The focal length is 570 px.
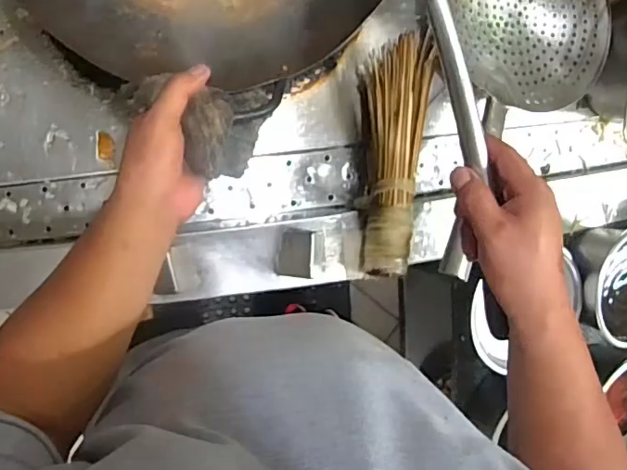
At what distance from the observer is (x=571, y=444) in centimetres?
37.5

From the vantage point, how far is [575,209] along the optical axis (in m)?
0.751

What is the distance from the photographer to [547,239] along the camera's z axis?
389 millimetres

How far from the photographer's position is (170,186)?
1.446ft

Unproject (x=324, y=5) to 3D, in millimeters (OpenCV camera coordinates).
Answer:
(17, -212, 505)

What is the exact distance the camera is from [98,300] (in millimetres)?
396

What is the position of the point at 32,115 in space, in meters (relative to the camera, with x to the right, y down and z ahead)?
(-0.338, -0.144, 0.620)

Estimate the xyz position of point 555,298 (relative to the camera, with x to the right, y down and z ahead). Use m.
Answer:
(0.180, 0.049, 0.391)

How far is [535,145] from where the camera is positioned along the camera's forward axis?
761mm

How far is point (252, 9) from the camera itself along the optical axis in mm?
566

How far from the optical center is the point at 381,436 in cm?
30.8

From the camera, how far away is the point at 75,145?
0.640 meters
